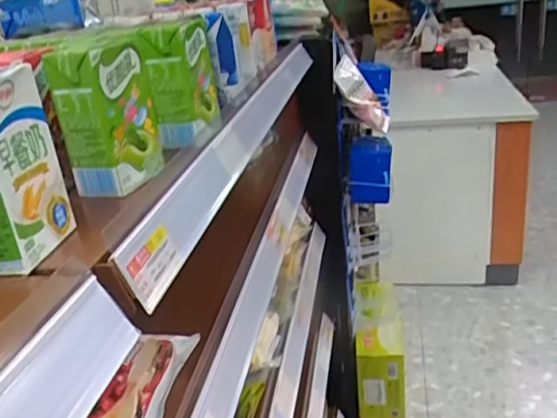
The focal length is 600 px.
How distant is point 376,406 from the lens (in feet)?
4.918

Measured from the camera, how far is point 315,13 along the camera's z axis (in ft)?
4.171

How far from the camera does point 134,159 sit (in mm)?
455

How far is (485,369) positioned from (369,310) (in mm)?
973

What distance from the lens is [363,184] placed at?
50.50 inches

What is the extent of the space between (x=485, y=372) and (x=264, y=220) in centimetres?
182.5

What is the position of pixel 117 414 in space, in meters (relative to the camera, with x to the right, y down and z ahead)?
(-0.117, 0.149, 0.434)

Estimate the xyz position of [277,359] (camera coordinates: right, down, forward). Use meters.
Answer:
(-0.001, 0.208, 0.825)

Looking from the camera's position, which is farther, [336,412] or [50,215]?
[336,412]

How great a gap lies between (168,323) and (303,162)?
2.161ft

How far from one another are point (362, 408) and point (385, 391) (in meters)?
0.087

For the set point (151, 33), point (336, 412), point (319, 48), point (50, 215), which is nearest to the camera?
point (50, 215)

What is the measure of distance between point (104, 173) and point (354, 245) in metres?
1.095

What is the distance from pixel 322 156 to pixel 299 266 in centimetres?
29.5

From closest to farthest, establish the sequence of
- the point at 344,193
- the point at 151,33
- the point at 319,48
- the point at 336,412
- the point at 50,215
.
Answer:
the point at 50,215
the point at 151,33
the point at 319,48
the point at 344,193
the point at 336,412

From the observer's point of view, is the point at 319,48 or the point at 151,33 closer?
the point at 151,33

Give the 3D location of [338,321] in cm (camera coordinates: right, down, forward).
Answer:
(14.1, 26.3, 139.4)

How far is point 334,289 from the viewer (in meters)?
1.369

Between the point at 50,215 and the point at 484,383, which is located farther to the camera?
the point at 484,383

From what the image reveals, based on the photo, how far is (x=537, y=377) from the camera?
2.239m

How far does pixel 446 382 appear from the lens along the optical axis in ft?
7.488

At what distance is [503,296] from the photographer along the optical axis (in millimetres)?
2757

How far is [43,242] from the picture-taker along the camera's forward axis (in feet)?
1.157
